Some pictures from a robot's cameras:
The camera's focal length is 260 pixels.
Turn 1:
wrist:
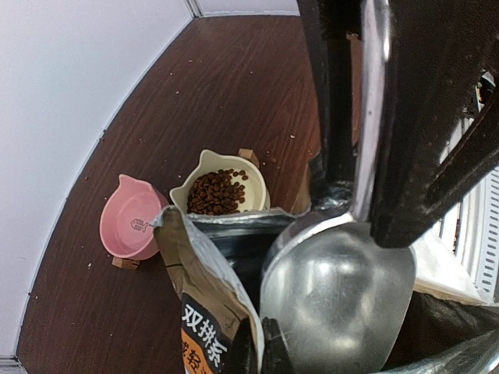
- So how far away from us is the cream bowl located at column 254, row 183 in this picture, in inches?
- 14.8 inches.
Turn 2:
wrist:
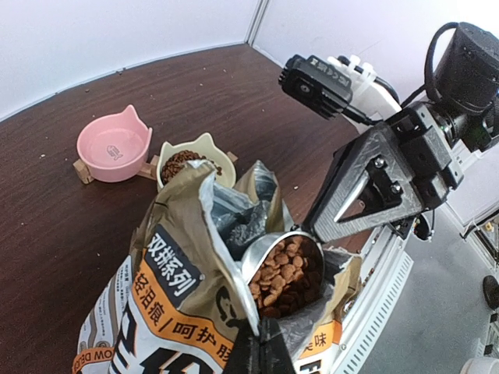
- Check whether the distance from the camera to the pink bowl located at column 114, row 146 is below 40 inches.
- Yes.
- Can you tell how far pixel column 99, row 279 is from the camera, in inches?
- 12.4 inches.
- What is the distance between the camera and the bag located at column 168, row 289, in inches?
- 4.5 inches.
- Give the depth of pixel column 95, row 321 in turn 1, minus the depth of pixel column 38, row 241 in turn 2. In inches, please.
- 2.8 inches.
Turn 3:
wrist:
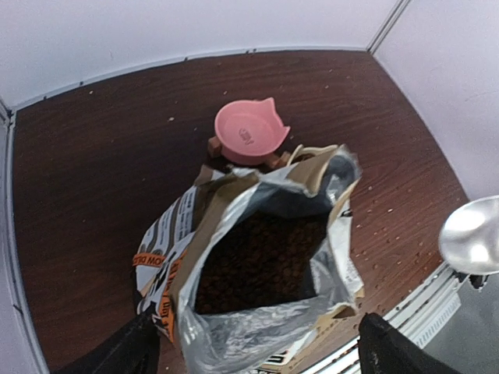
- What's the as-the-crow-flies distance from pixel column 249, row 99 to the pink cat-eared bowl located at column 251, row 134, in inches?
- 4.8 inches.
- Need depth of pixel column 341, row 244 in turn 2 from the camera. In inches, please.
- 19.0 inches.
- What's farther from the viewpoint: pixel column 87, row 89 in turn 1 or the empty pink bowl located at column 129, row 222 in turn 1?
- Pixel column 87, row 89 in turn 1.
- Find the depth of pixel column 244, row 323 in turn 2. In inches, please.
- 3.4 inches.
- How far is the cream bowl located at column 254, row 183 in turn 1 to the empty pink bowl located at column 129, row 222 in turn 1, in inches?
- 8.8 inches.
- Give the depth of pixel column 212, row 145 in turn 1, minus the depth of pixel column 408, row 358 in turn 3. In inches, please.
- 15.8 inches.
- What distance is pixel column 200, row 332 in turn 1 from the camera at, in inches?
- 4.4 inches.
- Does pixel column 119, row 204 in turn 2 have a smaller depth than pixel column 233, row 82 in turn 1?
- Yes.
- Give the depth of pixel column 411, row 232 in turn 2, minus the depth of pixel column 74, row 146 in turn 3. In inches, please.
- 5.7 inches.
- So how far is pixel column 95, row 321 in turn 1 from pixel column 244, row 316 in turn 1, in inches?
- 17.9 inches.
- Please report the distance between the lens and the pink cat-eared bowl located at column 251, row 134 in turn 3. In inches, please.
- 19.4 inches.
